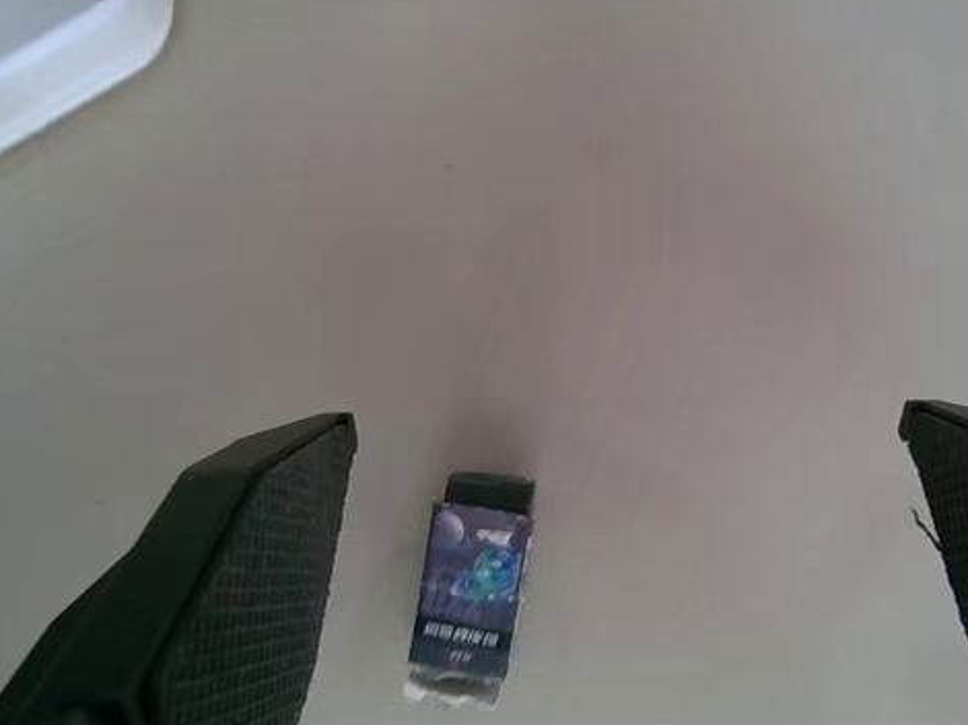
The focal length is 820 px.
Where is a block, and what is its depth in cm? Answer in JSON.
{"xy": [476, 592], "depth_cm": 14.1}
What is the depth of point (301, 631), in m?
0.081
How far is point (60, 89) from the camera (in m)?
0.172
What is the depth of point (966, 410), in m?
0.093
